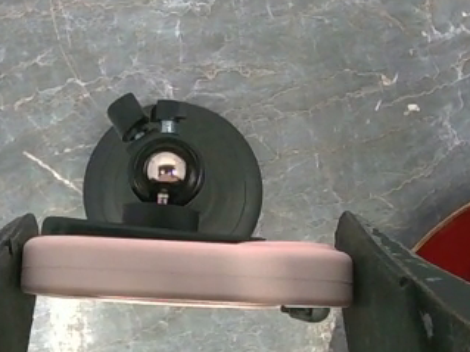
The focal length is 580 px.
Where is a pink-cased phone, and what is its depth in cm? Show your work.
Location: (252, 274)
Edge pixels: (22, 268), (351, 276)
Size in the image = √((351 - 22)² + (276 - 268)²) = 329 px
Real size ≈ 7.3 cm
Distance from the camera = focal length · real size / size in the image = 580 · 7.3 / 329 = 12.9 cm
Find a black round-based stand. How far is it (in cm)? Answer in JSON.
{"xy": [229, 198], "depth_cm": 35.8}
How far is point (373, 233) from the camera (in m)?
0.129
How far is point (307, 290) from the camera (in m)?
0.126
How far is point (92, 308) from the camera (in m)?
0.363
